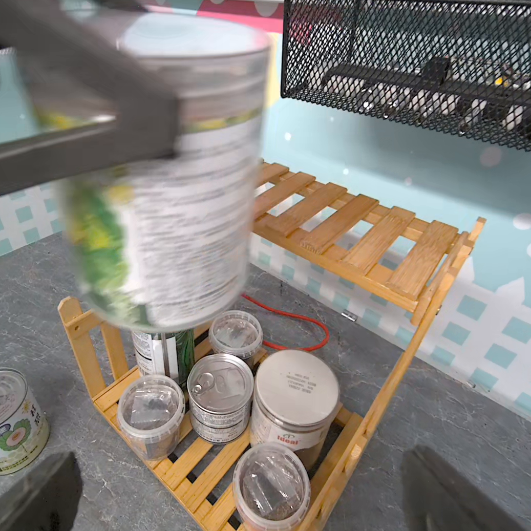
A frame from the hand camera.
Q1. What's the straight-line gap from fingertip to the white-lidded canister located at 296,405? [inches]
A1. approx 9.9 in

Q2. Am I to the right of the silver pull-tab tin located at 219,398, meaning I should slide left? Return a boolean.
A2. True

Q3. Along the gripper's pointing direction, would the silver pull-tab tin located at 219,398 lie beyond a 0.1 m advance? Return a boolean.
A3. True

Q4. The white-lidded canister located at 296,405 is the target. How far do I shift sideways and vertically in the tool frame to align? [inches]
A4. It's 2.1 in right and 6.3 in down.

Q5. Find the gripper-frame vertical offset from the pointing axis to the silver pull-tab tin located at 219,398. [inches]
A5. Move the gripper 7.5 in down.

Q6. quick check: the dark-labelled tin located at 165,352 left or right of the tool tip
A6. Confirmed: left.

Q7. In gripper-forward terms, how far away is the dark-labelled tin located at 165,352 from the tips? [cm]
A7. Something like 25.4 cm.

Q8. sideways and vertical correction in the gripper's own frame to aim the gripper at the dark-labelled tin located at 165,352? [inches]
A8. Move 3.4 in left and 6.0 in down.

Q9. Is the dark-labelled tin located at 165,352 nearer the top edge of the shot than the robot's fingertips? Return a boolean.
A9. True.

